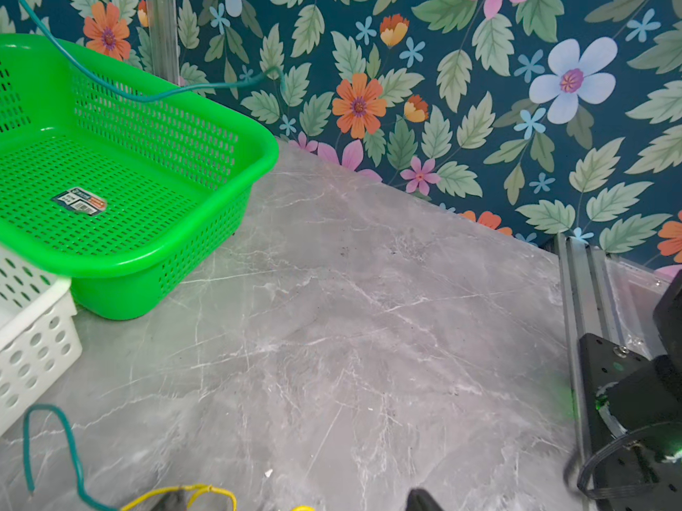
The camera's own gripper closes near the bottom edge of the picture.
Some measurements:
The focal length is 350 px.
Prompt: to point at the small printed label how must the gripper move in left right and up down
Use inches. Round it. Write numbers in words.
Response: ten inches left / zero inches up

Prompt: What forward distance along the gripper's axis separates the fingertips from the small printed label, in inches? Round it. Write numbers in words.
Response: fourteen inches

